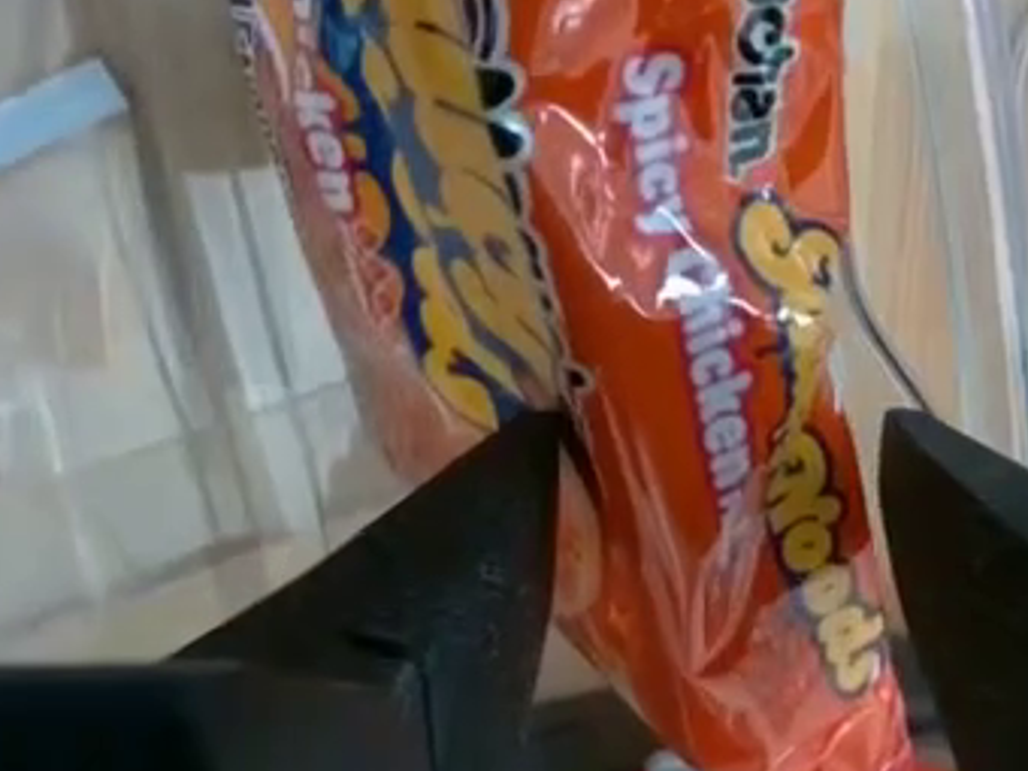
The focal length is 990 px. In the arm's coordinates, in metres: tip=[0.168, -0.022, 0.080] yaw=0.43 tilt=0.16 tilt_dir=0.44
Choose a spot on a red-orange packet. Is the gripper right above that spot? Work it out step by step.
Red-orange packet: at (687, 303)
Spot straight below the gripper: (744, 469)
Error right in the image ~ -0.009 m
Error up in the image ~ 0.025 m
Image right, in the arm's axes = (cos(yaw), sin(yaw)) = (cos(0.43), sin(0.43)) = (0.909, 0.417)
Image up, in the arm's axes = (-sin(yaw), cos(yaw)) = (-0.417, 0.909)
Move = error right * image right + error up * image up = -0.009 * (0.909, 0.417) + 0.025 * (-0.417, 0.909) = (-0.019, 0.019) m
Target = tip + move = (0.168, -0.022) + (-0.019, 0.019) = (0.149, -0.003) m
Length of the move = sqrt((-0.019)**2 + 0.019**2) = 0.027 m
Lined up (within 0.02 m)? 0.027 >= 0.02, so no
